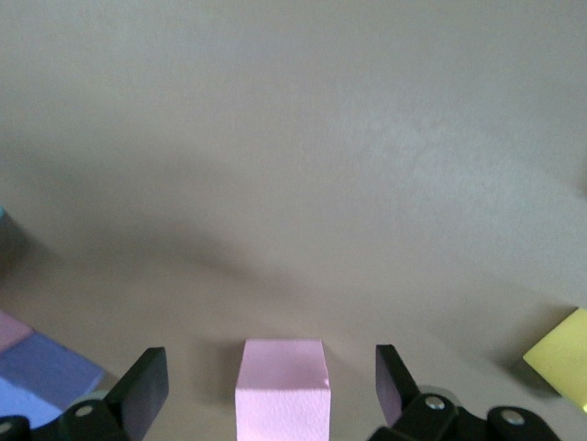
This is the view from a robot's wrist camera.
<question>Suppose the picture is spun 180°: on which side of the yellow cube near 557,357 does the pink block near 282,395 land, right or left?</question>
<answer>right</answer>
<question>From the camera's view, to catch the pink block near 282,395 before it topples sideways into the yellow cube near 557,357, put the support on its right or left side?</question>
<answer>right</answer>
